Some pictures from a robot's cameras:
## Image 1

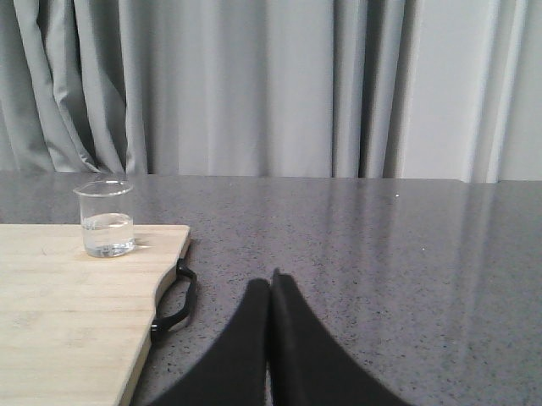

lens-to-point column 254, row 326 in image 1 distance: 0.087m
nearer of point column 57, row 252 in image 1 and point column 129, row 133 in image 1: Point column 57, row 252 in image 1
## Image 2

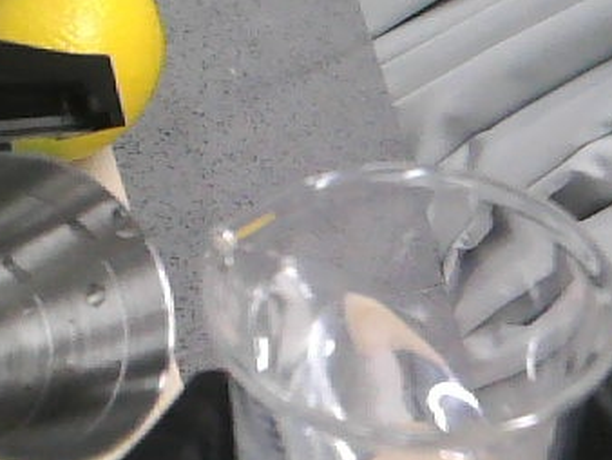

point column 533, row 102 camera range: 0.644m
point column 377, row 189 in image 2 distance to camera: 0.120m
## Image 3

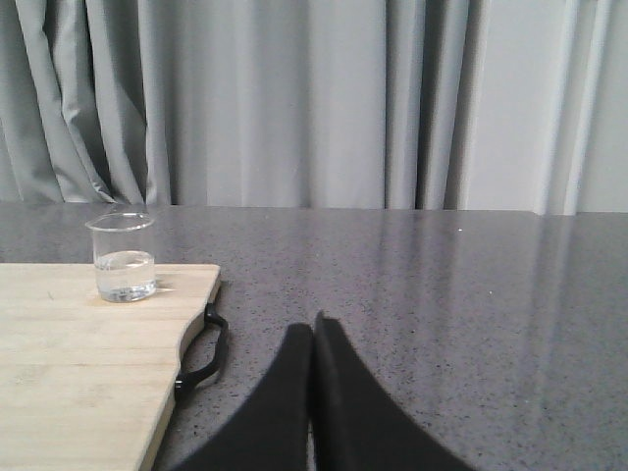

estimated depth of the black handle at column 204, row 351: 0.345m
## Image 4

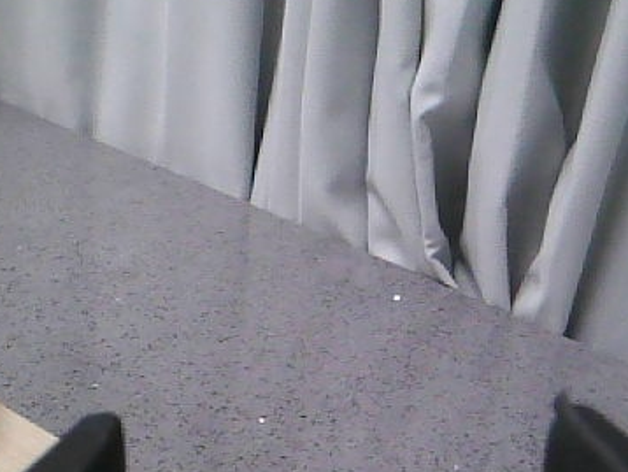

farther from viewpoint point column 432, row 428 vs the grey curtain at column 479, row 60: The grey curtain at column 479, row 60
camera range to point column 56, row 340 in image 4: 0.509m
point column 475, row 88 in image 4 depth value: 0.584m
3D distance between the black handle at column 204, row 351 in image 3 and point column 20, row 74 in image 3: 0.607m
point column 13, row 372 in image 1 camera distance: 0.234m
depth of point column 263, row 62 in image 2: 0.563m
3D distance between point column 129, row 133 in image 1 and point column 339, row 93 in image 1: 0.384m
